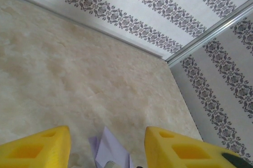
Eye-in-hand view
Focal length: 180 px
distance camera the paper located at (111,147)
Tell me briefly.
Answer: 413 mm or so.
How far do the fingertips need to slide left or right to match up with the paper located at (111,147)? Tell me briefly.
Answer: Approximately 10 mm right.
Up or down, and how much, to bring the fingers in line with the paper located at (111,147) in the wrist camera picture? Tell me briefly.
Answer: Just 271 mm down.
